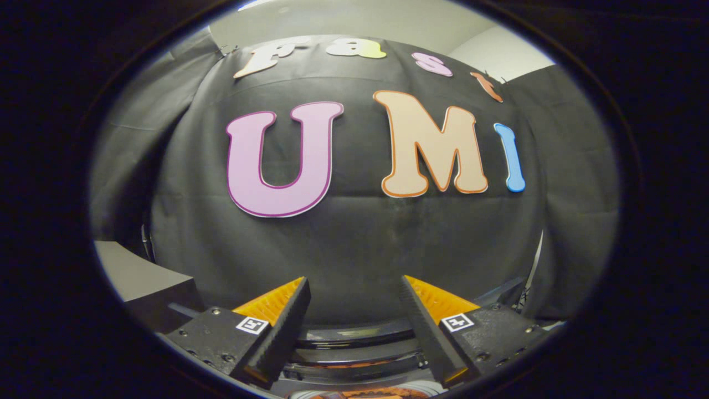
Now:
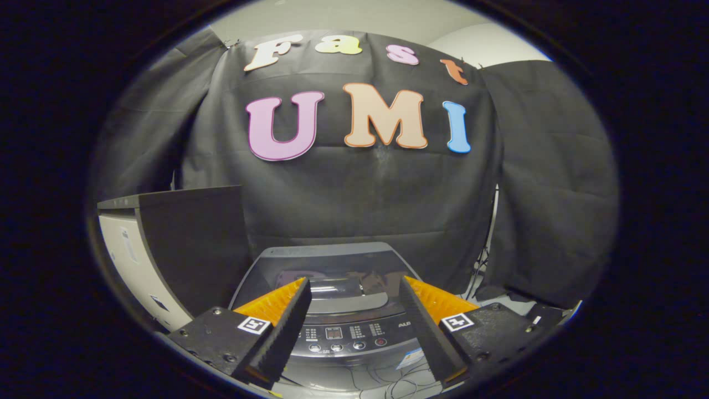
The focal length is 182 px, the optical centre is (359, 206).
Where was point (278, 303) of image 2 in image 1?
on the gripper
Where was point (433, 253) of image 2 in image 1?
hidden
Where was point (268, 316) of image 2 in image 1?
on the gripper
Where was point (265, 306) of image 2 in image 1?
on the gripper
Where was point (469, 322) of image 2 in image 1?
on the gripper
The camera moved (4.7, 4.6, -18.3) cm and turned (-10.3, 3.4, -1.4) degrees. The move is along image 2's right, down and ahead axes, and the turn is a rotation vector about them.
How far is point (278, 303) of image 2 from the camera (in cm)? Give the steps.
Match in image 1: it moves with the camera, so can't triangulate
Depth by eye ≈ 9.5 cm
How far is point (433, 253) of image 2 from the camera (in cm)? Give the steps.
Match in image 1: hidden, so can't triangulate
Depth by eye ≈ 72.8 cm
